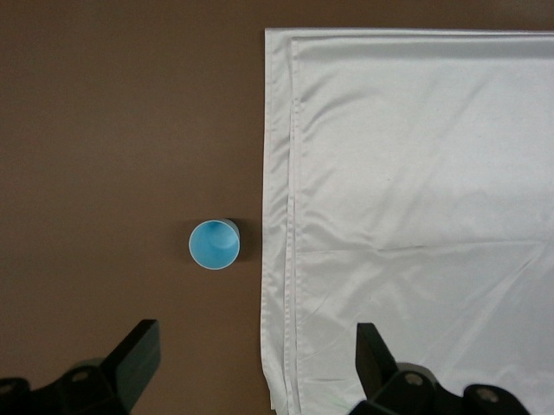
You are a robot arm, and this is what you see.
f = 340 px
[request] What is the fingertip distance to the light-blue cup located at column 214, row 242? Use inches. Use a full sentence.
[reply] The distance separating the light-blue cup located at column 214, row 242 from the fingertips is 17.2 in.
